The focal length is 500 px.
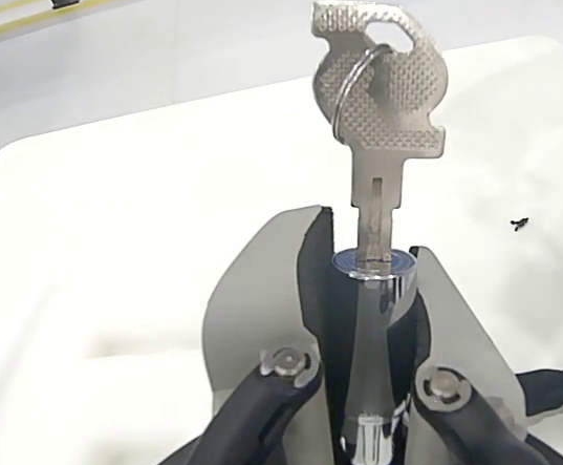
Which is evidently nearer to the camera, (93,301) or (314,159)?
(93,301)

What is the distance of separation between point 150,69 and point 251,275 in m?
2.097

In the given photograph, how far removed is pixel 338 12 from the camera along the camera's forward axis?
10.3 centimetres

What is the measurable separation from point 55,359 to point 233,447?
25.7 cm

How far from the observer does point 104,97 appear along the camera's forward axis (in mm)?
1985

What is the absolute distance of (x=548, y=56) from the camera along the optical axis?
1.547ft

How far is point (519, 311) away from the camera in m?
0.285

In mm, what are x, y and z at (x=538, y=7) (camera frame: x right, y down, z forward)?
(915, -815, 1699)

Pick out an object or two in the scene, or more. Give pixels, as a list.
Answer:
- small split ring [347, 88]

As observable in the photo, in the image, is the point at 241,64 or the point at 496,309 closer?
the point at 496,309

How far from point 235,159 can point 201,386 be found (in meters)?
0.244

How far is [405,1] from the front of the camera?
1960 mm

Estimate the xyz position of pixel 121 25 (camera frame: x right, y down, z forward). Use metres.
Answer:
(-0.709, -0.921, 2.415)

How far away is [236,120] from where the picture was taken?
1.653 ft

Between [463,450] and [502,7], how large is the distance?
80.63 inches

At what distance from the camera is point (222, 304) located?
95 millimetres

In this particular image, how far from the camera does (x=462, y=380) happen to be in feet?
0.275

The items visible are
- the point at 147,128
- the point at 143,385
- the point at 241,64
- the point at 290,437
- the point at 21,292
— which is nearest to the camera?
the point at 290,437
